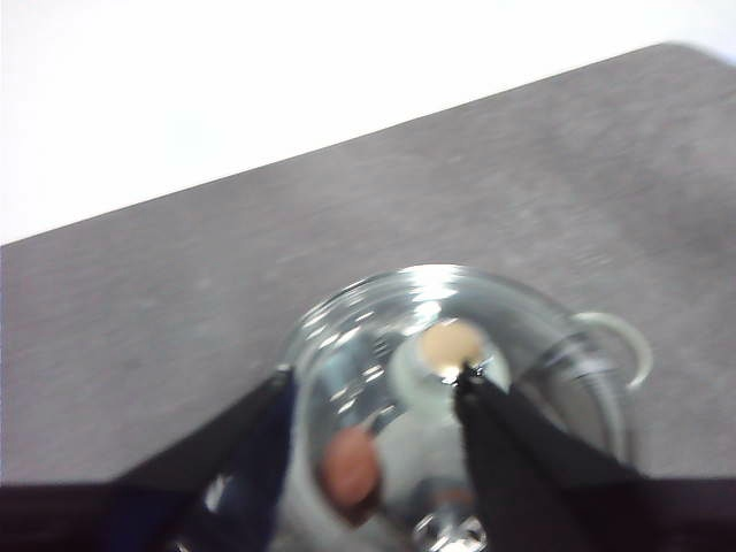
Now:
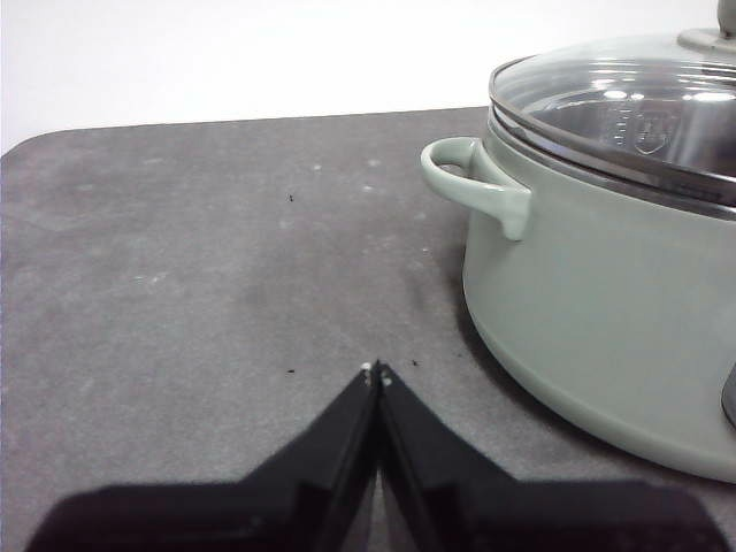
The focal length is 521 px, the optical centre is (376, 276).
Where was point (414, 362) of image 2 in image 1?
out of view
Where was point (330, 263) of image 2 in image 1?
hidden
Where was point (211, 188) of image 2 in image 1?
[49, 364]
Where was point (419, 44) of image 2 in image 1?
[222, 118]
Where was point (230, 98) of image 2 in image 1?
[38, 212]
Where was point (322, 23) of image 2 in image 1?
[113, 123]
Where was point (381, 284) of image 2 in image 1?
hidden
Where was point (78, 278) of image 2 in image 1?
out of view
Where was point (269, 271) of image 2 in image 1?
hidden
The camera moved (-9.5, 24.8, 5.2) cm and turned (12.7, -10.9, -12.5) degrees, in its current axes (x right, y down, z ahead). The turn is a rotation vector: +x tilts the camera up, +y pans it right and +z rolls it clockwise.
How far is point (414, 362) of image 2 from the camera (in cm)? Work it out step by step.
Match in image 1: out of view, so can't triangulate
Depth by eye: about 31.3 cm
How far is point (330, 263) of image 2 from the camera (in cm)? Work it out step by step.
Match in image 1: hidden, so can't triangulate
Depth by eye: about 40.9 cm
